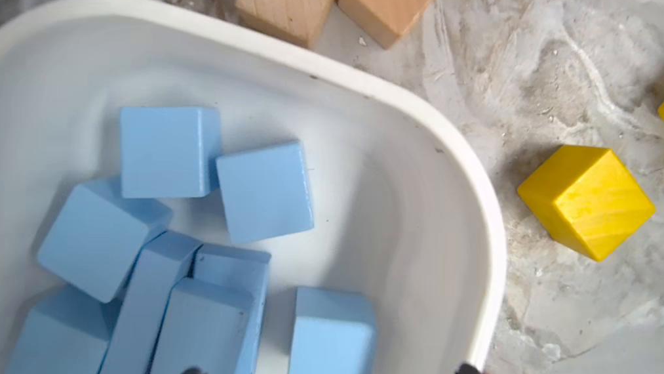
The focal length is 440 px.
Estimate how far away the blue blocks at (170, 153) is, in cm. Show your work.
Actual size ≈ 2.9 cm
Opposite edges: (170, 107), (170, 197)
Size in the image = 197 − 107 = 90 px
Distance from the camera = focal length × actual size / size in the image = 440 × 2.9 / 90 = 14.2 cm
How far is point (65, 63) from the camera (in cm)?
14.0
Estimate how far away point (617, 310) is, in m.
0.195
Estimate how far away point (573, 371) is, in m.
0.195
